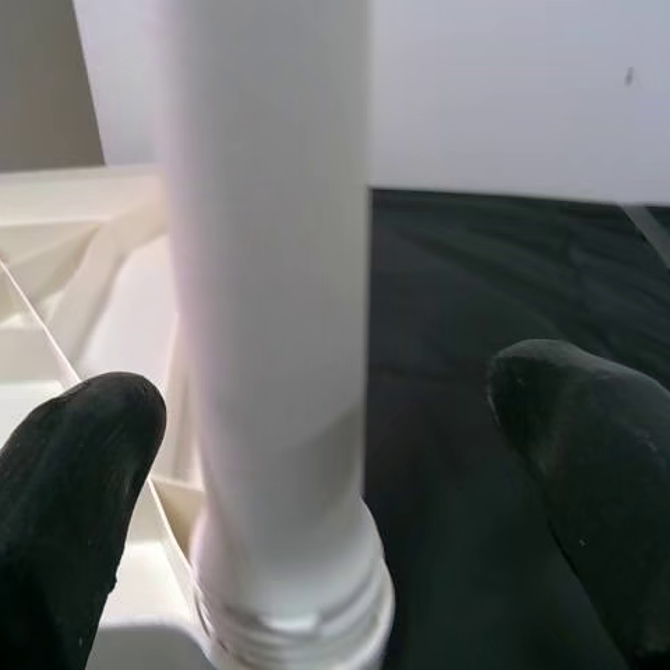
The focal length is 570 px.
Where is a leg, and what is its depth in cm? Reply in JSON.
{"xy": [270, 306], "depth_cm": 9.0}
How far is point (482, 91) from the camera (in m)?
0.471
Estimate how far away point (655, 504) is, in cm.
6.1
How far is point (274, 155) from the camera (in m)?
0.080
